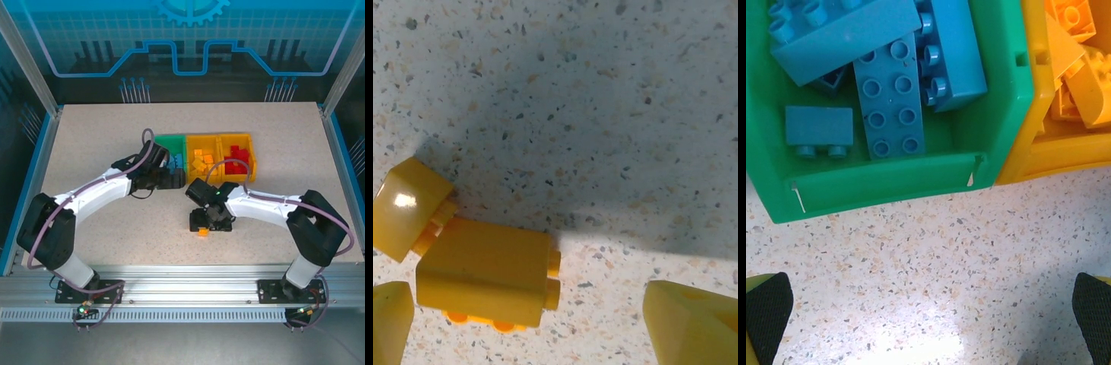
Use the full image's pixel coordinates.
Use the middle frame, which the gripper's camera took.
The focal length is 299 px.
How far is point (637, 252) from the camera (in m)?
0.110
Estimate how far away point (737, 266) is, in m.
0.106
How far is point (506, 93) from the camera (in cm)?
9.6
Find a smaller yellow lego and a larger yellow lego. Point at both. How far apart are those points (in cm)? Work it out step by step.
Smaller yellow lego: pixel (400, 210), depth ≈ 9.9 cm
Larger yellow lego: pixel (485, 278), depth ≈ 8.7 cm
Offset across the image ≈ 3.6 cm
Depth offset = 9.9 − 8.7 = 1.2 cm
Distance = √(offset across the image² + depth offset²) = √(3.6² + 1.2²) = 3.8 cm
